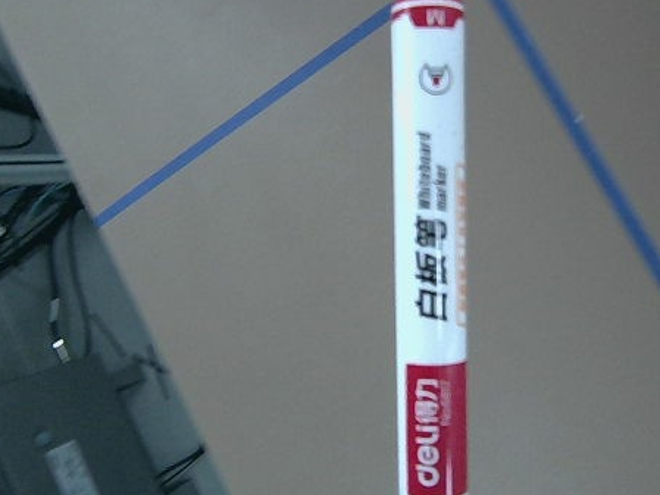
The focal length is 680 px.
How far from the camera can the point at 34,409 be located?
1309 millimetres

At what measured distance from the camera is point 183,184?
0.567 meters

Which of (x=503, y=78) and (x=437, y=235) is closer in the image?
(x=437, y=235)

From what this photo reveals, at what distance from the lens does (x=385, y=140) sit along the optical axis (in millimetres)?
475

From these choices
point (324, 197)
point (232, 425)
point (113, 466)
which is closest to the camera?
point (324, 197)

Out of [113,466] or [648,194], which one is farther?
[113,466]

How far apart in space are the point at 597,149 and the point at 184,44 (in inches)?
12.91

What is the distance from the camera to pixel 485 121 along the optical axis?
43.8cm

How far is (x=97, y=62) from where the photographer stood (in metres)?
0.591

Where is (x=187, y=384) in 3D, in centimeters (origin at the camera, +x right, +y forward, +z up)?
(-12.0, 59.8, -11.6)

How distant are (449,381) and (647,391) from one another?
340 mm

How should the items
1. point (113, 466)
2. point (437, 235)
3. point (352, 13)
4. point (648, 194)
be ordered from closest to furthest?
point (437, 235)
point (648, 194)
point (352, 13)
point (113, 466)

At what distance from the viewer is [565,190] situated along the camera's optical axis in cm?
42.0

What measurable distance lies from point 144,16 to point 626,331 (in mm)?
436

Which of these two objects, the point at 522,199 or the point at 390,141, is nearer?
the point at 522,199

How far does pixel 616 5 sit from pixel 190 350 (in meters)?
0.420

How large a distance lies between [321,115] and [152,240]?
7.67 inches

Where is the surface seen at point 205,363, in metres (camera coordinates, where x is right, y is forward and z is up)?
(-0.103, 0.584, -0.097)

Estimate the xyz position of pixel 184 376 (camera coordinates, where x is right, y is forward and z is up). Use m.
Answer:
(-0.123, 0.598, -0.110)

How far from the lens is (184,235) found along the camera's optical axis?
1.885 ft

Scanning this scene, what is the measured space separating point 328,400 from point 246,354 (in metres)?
0.080

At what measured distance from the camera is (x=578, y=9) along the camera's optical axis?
39.9 cm

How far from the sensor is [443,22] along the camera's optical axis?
0.403 ft
